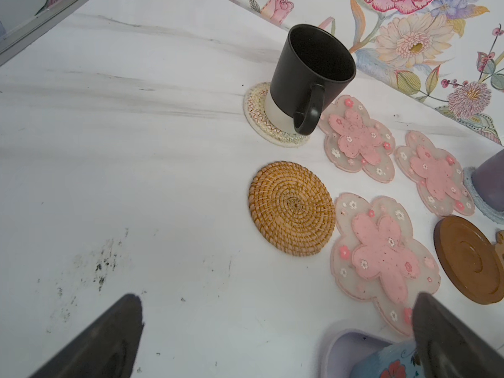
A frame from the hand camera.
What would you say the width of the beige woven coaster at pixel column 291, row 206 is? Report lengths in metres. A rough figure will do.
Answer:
0.11
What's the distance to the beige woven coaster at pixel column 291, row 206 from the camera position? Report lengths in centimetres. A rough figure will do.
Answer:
32
